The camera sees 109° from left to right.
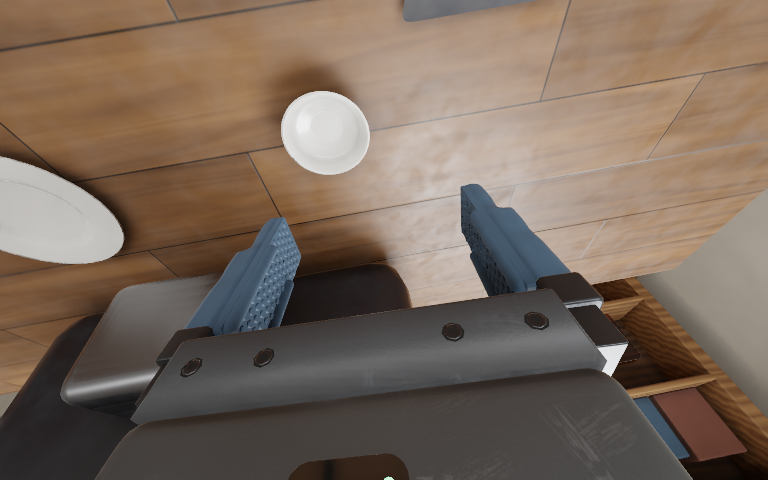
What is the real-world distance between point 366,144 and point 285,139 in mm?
84

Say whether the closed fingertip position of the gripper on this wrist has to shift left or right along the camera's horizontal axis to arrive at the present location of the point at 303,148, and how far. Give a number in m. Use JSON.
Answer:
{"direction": "left", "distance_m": 0.086}

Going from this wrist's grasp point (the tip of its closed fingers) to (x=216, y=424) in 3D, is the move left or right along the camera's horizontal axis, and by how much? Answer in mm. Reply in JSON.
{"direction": "left", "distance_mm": 27}

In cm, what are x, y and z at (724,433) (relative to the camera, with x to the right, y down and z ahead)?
(158.4, 90.0, 127.5)

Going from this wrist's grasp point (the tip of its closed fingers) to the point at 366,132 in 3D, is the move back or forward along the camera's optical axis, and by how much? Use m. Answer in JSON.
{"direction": "forward", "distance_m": 0.135}

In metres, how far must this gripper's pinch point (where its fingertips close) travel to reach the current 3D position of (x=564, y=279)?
0.097

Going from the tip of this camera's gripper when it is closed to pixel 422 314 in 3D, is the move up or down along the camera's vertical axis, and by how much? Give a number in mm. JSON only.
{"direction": "down", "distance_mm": 27}

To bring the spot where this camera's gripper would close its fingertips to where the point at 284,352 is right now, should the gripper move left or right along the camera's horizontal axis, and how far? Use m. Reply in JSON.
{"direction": "left", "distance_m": 0.018}

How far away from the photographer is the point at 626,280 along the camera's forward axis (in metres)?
1.735

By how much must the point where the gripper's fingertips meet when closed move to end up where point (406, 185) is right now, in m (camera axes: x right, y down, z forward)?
(0.036, -0.067, 0.230)

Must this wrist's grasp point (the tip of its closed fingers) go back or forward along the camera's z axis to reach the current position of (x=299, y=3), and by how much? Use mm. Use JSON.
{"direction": "forward", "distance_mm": 77}

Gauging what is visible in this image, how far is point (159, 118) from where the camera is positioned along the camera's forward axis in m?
0.278

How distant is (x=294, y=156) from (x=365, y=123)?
0.277 ft

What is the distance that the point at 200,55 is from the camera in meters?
0.246

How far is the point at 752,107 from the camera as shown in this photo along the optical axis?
0.372m

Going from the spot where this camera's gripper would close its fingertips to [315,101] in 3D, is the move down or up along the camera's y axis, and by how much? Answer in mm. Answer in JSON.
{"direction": "up", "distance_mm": 131}

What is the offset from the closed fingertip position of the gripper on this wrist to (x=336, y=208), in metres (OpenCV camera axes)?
(-0.063, -0.036, 0.241)

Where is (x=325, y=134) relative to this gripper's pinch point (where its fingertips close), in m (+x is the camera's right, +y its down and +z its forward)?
(-0.061, -0.109, 0.154)

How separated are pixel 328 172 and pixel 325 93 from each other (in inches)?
3.35

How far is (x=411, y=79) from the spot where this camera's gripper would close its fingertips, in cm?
20.9
